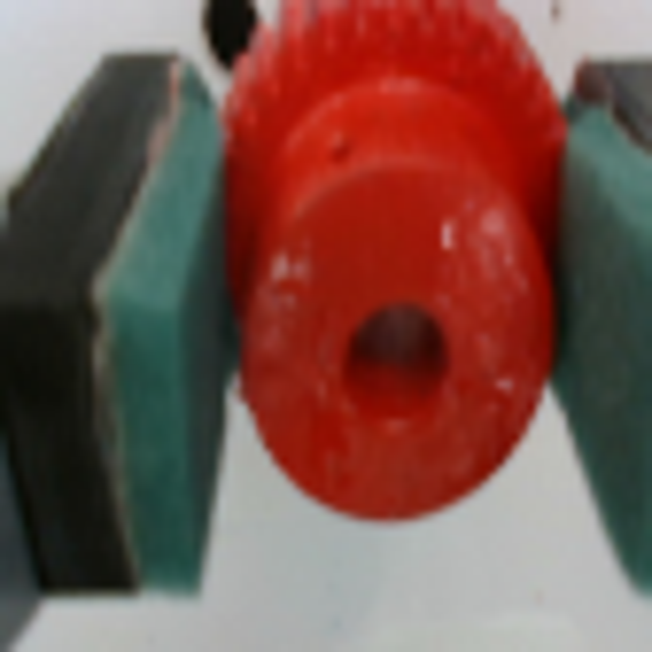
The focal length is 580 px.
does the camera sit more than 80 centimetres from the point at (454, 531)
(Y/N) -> N
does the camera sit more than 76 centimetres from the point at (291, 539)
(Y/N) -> N
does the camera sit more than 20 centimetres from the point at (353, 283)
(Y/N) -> N
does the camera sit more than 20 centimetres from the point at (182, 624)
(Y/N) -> Y
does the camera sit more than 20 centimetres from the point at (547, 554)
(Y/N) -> Y
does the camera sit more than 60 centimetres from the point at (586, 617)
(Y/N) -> N
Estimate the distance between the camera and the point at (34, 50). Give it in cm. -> 25.7 centimetres
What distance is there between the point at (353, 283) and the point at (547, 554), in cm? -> 32.5 centimetres
